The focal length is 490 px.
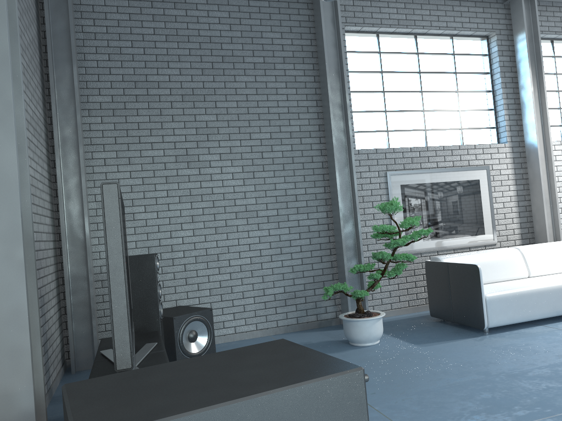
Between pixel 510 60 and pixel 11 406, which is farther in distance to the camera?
pixel 510 60

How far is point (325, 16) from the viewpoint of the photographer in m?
5.50

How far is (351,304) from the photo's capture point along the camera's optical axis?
539 centimetres

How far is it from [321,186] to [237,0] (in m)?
2.28

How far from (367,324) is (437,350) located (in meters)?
0.64

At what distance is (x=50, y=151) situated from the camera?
4.77 m

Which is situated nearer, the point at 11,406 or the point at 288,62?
the point at 11,406

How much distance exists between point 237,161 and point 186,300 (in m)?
1.58

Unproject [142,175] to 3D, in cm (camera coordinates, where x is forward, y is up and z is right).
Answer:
(502, 37, -142)

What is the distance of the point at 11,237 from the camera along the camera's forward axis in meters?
1.85

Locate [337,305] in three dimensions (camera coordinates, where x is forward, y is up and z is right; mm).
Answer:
(5569, -1083, 650)

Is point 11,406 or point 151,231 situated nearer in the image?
point 11,406

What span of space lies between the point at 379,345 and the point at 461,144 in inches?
124

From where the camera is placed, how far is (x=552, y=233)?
627 cm

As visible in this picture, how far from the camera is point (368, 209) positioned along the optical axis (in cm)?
575

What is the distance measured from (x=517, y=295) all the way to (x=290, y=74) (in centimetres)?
332

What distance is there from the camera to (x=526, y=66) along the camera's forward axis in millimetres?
6236

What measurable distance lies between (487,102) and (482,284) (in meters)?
3.12

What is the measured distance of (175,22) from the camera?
17.1ft

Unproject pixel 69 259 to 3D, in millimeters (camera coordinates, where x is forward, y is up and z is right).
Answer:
(4575, -462, -1984)

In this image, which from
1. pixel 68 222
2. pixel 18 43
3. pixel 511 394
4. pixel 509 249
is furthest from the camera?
pixel 509 249

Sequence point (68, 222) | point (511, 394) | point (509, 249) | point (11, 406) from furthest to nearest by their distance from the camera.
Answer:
point (509, 249) → point (68, 222) → point (511, 394) → point (11, 406)

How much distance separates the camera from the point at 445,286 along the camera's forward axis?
5.01 m
